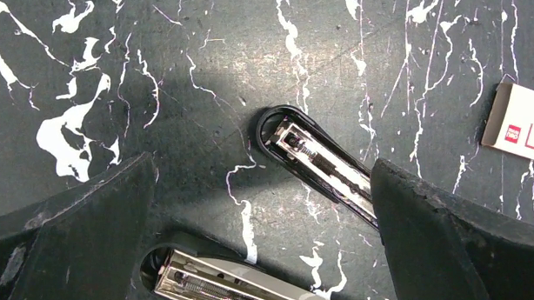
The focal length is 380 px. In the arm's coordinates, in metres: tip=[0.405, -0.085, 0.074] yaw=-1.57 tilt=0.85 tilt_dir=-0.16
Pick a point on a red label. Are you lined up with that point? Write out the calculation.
Red label: at (514, 131)
Spot straight below the gripper: (242, 148)
Offset right in the picture ~ 0.159 m
Offset up in the picture ~ 0.007 m
Picture right, in the arm's axes = (cos(yaw), sin(yaw)) = (cos(-1.57), sin(-1.57)) = (0.001, -1.000)
Picture up, in the arm's axes = (-sin(yaw), cos(yaw)) = (1.000, 0.001)
Move = offset right * picture right + offset up * picture up = 0.159 * (0.001, -1.000) + 0.007 * (1.000, 0.001) = (0.007, -0.159) m
Goal = tip + move = (0.405, -0.085) + (0.007, -0.159) = (0.412, -0.244) m
Distance to move = sqrt(0.007**2 + (-0.159)**2) = 0.159 m
Lined up (within 0.02 m)? 0.159 >= 0.02, so no
